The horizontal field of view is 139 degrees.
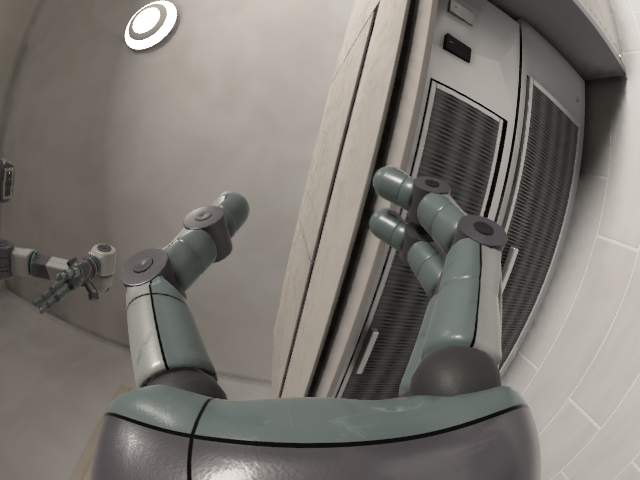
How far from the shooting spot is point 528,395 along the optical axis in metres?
0.27

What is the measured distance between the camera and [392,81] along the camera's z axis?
201 millimetres

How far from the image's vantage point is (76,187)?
114.4cm

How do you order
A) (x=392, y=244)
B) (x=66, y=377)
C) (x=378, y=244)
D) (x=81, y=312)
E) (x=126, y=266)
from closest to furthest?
(x=126, y=266) → (x=392, y=244) → (x=378, y=244) → (x=66, y=377) → (x=81, y=312)

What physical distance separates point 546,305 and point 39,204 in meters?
2.52

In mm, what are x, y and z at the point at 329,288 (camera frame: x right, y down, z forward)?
(10, 51, 272)

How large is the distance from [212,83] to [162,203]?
0.70 meters

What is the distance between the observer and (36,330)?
108.5 centimetres

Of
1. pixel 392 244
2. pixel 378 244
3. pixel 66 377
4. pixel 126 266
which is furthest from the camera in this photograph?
pixel 66 377

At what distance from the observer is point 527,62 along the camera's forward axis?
0.20 m

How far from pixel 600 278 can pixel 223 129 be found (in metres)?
1.47

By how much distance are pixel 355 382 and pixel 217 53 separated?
1539 millimetres

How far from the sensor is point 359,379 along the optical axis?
0.935 feet

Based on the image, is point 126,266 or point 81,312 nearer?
point 126,266

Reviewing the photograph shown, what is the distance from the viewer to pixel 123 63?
1.00m

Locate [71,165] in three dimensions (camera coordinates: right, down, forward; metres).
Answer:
(-1.582, -0.474, 1.101)

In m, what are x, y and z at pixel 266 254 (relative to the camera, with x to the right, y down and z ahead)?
(-0.291, 0.079, 1.415)

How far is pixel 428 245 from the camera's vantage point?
4.13 inches

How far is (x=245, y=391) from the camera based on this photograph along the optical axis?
1.51 m

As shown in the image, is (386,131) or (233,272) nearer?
(386,131)

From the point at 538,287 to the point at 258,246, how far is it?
4.226 feet

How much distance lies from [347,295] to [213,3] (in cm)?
170.9

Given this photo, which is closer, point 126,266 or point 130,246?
point 126,266
